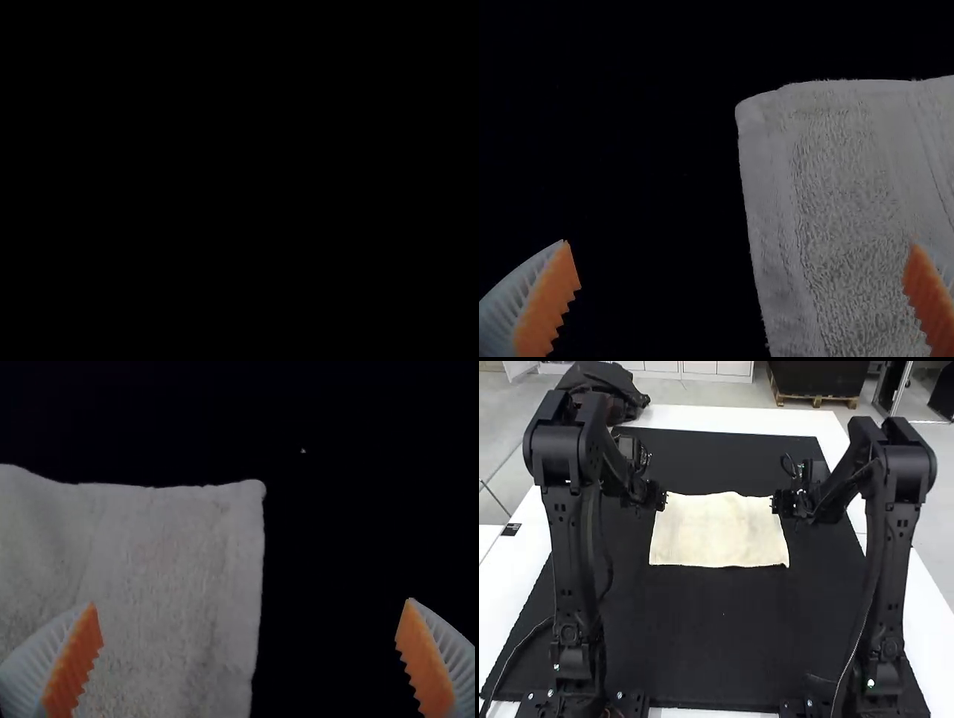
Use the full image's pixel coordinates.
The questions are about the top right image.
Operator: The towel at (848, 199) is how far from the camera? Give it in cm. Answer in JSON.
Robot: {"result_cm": 16.1}
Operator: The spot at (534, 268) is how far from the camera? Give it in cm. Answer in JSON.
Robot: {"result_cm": 10.5}
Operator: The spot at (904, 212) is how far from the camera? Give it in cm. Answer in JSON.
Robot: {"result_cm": 15.9}
